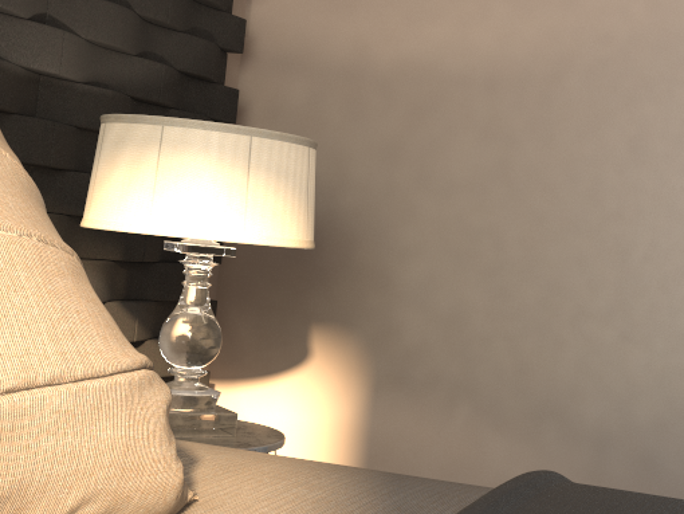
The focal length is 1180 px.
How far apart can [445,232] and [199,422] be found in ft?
3.66

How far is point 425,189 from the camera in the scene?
3412 millimetres

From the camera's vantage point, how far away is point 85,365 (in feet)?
3.39

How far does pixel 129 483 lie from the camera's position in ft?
3.54

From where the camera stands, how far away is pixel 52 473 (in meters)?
1.00

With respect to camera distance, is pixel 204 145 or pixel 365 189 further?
pixel 365 189

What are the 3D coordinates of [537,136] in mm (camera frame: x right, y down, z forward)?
(541, -340, 3284)

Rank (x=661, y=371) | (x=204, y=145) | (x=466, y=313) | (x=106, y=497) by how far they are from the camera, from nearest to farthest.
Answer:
(x=106, y=497) < (x=204, y=145) < (x=661, y=371) < (x=466, y=313)

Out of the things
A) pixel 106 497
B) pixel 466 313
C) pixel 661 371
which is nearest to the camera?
pixel 106 497

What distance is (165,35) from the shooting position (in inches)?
124

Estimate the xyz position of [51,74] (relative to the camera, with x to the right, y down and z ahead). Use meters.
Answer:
(-0.61, -0.40, 2.74)

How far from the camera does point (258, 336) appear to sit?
3.61 m

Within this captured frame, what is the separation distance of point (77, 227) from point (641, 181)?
144 centimetres

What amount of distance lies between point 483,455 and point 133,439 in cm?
236

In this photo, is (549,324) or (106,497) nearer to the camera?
(106,497)

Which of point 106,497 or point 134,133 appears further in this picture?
point 134,133

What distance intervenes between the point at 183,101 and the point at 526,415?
1.25m

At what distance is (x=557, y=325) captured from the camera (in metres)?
3.25

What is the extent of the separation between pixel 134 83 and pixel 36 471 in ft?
7.02

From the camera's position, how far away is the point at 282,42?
3601mm

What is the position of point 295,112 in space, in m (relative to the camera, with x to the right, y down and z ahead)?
(-0.13, -0.43, 3.58)

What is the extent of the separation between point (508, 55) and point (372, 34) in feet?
1.38

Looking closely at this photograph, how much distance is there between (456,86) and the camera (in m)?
3.38
